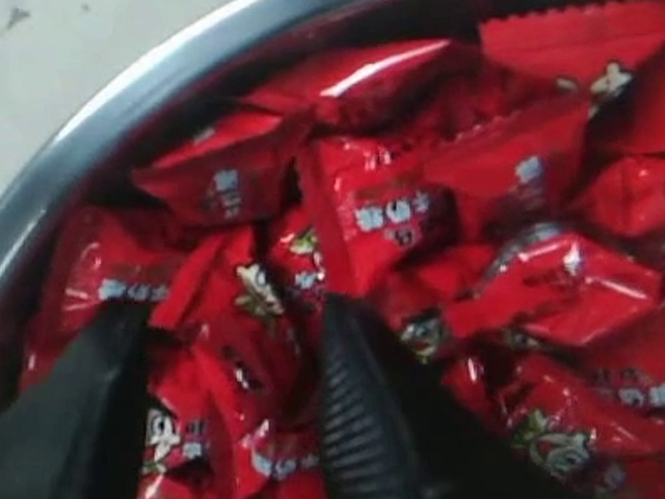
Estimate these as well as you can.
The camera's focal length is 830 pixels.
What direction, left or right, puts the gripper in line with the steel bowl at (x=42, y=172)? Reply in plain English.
The side of the gripper that the steel bowl at (x=42, y=172) is on is the left.
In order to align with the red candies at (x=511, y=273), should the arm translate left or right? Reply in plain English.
Relative to the end effector, the red candies at (x=511, y=273) falls on the right.
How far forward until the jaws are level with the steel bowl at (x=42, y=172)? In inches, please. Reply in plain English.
In the pointing direction, the distance still to close between the jaws and the steel bowl at (x=42, y=172) is 0.9 in.
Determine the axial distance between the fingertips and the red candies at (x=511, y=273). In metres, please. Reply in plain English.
The approach-axis offset between the TCP and the red candies at (x=511, y=273) is 0.023 m.
